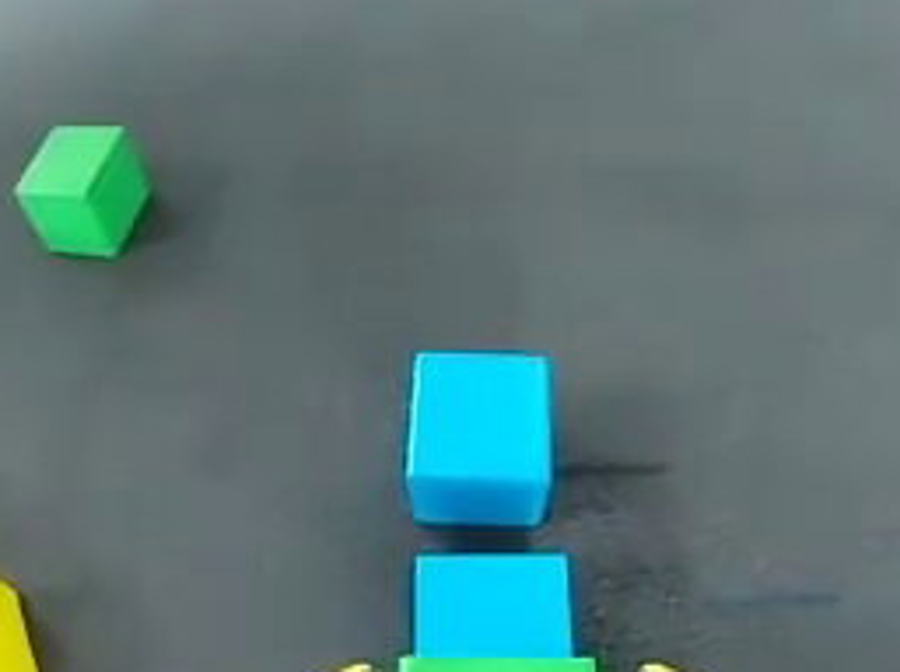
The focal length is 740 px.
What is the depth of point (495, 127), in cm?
23.7
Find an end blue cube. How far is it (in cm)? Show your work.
Pixel: (478, 467)
Edges: (479, 355), (479, 526)
Span in the image = 526 − 355 = 171 px
Actual span ≈ 3.8 cm
Depth = focal length × actual span ÷ span in the image = 740 × 3.8 ÷ 171 = 16.4 cm
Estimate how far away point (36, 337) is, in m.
0.189
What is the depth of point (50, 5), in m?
0.282
